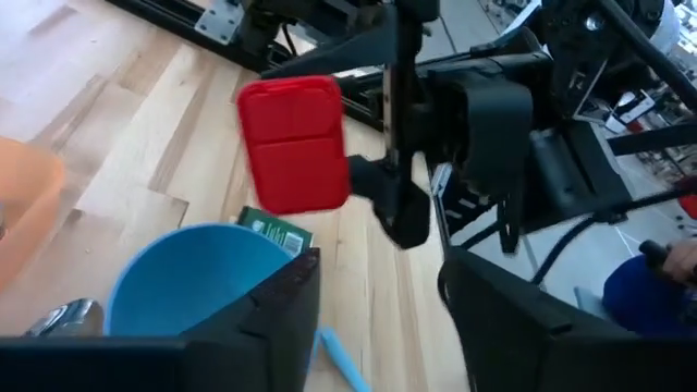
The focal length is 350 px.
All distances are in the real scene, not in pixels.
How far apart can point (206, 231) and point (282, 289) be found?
9.31 inches

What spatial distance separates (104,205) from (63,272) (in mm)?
70

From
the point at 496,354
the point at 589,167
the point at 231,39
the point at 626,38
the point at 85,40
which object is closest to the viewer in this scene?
the point at 496,354

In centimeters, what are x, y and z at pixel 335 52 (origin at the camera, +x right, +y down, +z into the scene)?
(-0.9, -8.0, 19.2)

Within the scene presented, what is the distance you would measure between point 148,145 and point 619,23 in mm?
417

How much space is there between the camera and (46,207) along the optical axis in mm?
263

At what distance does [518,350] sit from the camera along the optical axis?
0.221ft

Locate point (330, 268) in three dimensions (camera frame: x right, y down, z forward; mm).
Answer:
(-25, 82, 416)

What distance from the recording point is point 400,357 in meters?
0.394

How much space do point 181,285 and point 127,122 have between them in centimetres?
21.0

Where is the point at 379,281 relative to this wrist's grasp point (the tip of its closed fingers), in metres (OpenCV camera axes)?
(0.025, 0.084, 0.334)

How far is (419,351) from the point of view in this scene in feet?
1.355

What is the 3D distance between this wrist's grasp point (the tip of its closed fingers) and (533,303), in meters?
0.048

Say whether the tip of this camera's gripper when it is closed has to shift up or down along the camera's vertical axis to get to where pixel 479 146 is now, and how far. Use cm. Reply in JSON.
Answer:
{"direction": "up", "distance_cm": 4.7}

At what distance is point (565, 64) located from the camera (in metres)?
0.211

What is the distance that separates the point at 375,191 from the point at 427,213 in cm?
4.2

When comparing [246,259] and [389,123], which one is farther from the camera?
[246,259]

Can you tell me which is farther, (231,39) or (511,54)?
(231,39)

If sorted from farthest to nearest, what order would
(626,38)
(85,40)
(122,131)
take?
(85,40), (122,131), (626,38)

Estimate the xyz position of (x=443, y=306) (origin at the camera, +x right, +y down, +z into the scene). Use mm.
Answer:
(124, 145, 475)

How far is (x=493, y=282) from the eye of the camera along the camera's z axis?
0.258ft

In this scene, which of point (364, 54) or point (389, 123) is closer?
point (364, 54)

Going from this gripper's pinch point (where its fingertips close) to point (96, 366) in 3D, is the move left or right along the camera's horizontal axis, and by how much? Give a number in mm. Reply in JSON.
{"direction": "left", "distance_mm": 36}

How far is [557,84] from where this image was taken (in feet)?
0.707

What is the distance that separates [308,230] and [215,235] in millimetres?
151

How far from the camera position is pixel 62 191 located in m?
0.311

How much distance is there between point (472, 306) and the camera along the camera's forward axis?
0.283 ft
